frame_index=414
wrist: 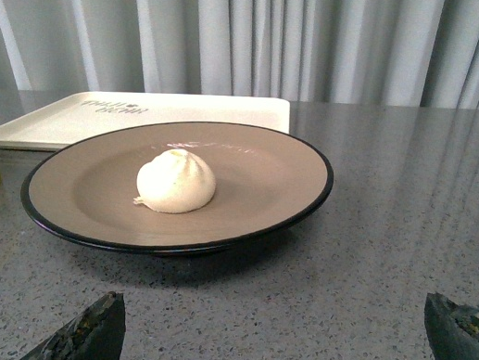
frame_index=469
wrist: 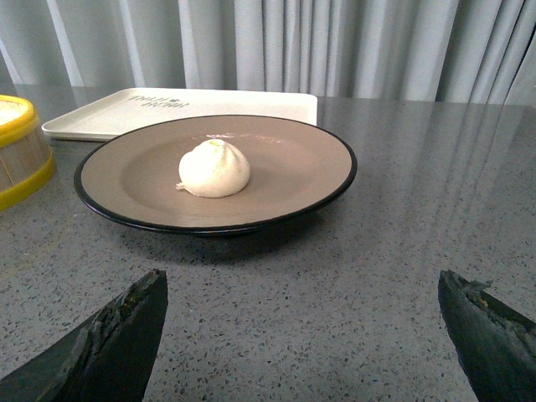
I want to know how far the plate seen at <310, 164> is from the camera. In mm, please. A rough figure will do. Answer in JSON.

{"result_mm": 300}

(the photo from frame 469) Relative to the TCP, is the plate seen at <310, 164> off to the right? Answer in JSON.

{"result": true}

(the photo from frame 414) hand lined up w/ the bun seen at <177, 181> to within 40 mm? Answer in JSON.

{"result": false}

